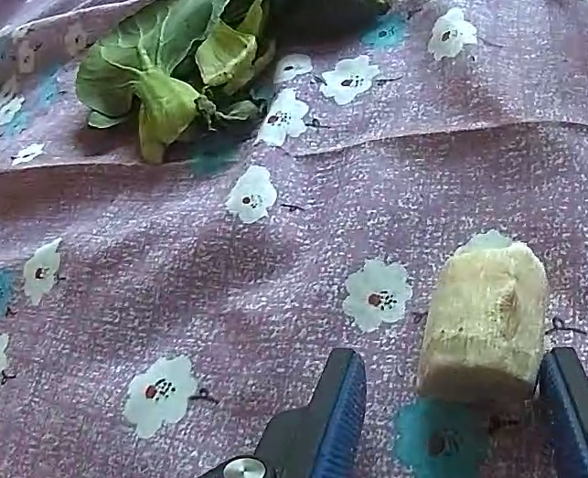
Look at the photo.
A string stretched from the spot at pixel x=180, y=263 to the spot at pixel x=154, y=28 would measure 134 millimeters.
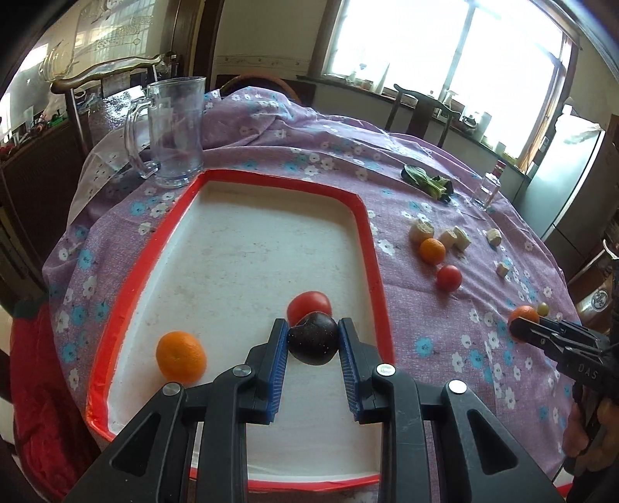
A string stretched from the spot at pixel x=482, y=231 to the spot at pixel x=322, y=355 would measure 469 millimeters.
